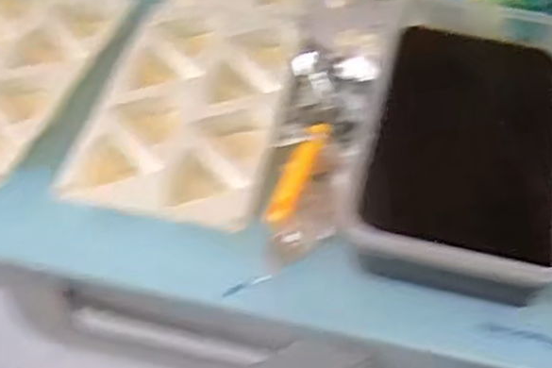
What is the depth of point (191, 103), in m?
0.62
